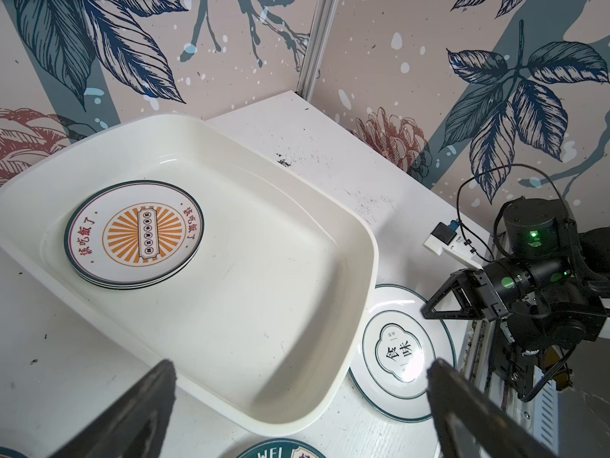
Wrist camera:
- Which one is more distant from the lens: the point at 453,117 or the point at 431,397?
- The point at 453,117.
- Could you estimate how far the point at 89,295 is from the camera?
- 33 centimeters.
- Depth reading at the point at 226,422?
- 31 centimeters.
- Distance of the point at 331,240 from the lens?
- 49 centimeters.
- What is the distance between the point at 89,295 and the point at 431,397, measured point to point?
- 41 centimeters.
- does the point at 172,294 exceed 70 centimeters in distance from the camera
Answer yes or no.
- No.
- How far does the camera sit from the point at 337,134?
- 75 centimeters.
